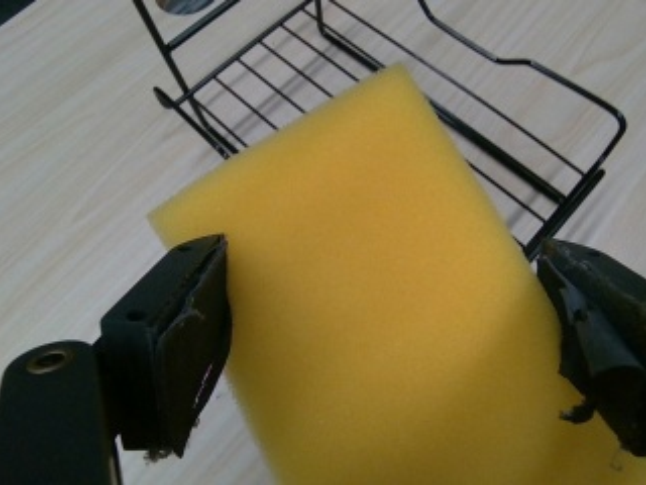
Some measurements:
- 3D dist the spot at (467, 417) to the yellow sponge seen at (370, 304): 3 cm.
- the spot at (525, 156) vs the yellow sponge seen at (370, 304) closest: The yellow sponge seen at (370, 304).
- est. distance the spot at (443, 174) to the spot at (636, 231): 20 cm.
